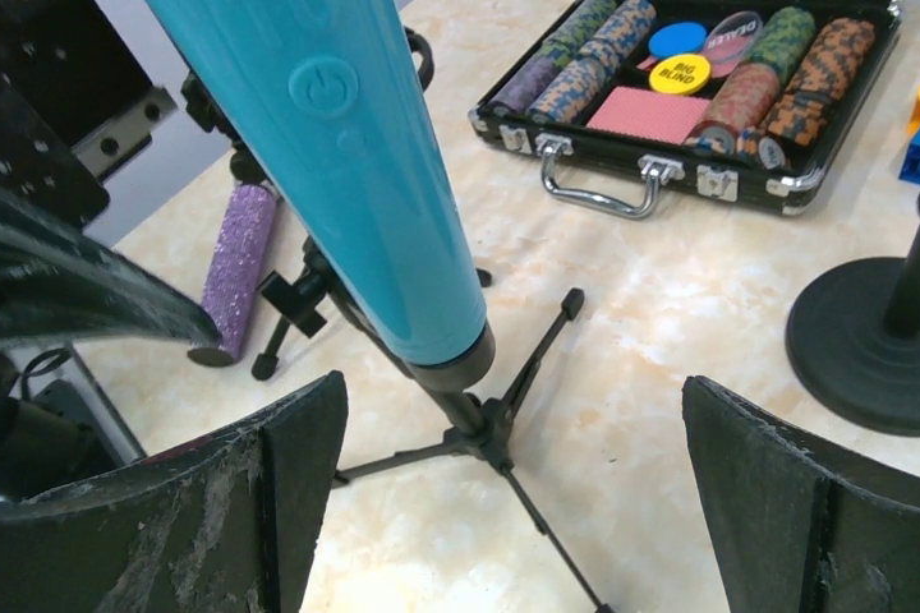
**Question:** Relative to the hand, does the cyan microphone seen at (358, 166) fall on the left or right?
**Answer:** Left

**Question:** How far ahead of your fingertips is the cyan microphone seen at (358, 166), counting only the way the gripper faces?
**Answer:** 0.8 cm

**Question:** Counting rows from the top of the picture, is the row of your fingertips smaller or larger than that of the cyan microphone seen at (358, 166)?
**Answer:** Larger

